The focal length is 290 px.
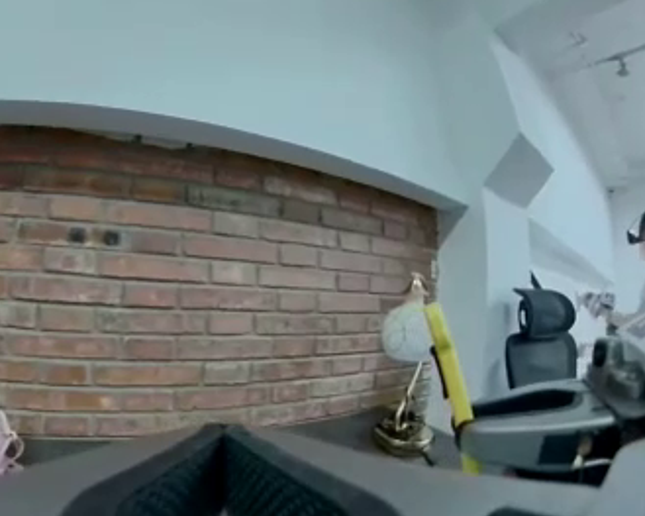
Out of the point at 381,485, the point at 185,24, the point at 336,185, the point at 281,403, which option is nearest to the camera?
the point at 381,485

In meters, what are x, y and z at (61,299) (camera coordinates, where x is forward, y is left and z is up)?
(0.426, 0.502, -0.077)

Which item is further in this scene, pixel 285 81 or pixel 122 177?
pixel 285 81

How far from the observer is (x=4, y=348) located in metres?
0.340

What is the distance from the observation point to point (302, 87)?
672 millimetres

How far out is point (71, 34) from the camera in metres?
0.365

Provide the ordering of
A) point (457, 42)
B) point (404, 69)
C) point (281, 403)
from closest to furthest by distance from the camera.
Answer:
point (281, 403)
point (404, 69)
point (457, 42)

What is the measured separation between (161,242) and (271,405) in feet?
1.578

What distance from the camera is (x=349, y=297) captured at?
0.865m

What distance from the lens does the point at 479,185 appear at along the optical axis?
1.017 meters

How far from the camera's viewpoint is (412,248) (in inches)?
41.64

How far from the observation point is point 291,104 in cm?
64.4

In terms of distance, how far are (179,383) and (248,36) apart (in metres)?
0.819

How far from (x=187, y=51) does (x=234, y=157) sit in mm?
266

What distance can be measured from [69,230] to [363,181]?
0.753 m

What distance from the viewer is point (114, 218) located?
508mm

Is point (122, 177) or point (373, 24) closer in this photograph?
point (122, 177)

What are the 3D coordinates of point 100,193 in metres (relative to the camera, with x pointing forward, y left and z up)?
(0.494, 0.447, 0.147)

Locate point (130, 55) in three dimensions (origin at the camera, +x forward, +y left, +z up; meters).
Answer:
(0.436, 0.339, 0.411)

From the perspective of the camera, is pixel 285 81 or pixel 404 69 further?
pixel 404 69

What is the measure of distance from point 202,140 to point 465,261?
0.914 meters

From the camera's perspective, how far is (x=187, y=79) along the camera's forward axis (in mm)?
502

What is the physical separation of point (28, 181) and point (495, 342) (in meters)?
1.379
